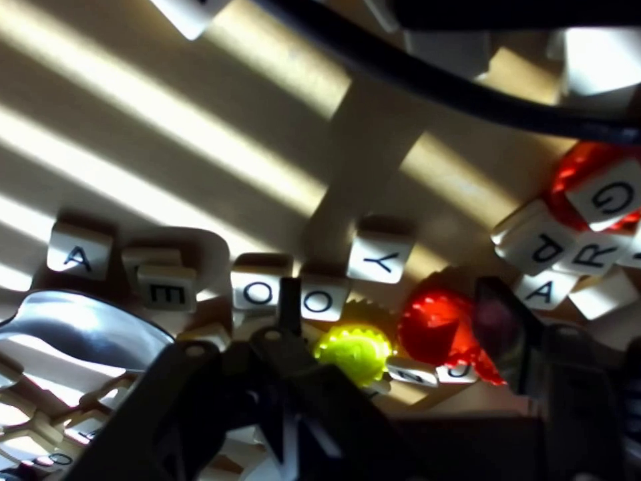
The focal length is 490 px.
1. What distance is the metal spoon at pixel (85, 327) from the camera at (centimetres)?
16.9 centimetres.
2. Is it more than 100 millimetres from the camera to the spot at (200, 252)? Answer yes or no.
Yes.
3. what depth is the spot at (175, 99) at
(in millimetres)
131 millimetres.
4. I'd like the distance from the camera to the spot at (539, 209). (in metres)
0.150 metres.
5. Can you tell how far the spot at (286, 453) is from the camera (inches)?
4.2 inches.
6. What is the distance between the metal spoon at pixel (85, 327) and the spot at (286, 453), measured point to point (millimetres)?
99 millimetres.
